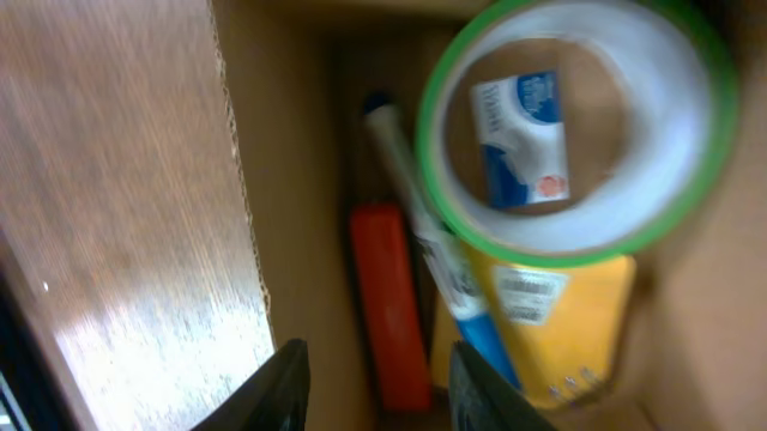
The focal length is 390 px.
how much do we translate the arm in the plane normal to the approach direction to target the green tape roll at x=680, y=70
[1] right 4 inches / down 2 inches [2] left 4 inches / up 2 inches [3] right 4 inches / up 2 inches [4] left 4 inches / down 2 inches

[3]

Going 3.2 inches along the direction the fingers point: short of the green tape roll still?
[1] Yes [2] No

[2]

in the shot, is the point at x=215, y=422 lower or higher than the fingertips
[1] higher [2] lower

[2]

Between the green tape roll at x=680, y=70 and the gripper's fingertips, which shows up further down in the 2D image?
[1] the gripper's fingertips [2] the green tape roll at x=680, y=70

[1]

